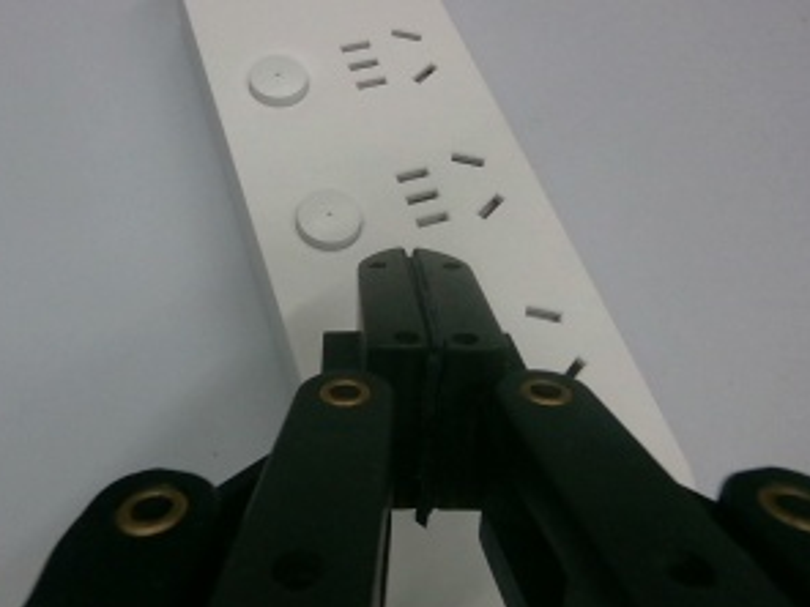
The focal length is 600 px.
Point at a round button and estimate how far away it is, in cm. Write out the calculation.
Location: (280, 80)
Endpoints: (250, 80), (307, 80)
Apparent size = 307 − 250 = 57 px
Actual size ≈ 1.4 cm
Depth = focal length × actual size ÷ apparent size = 600 × 1.4 ÷ 57 = 14.7 cm
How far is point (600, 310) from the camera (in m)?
0.131
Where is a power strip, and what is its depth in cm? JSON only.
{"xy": [381, 162], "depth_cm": 14.3}
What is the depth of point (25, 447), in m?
0.139
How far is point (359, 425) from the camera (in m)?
0.070
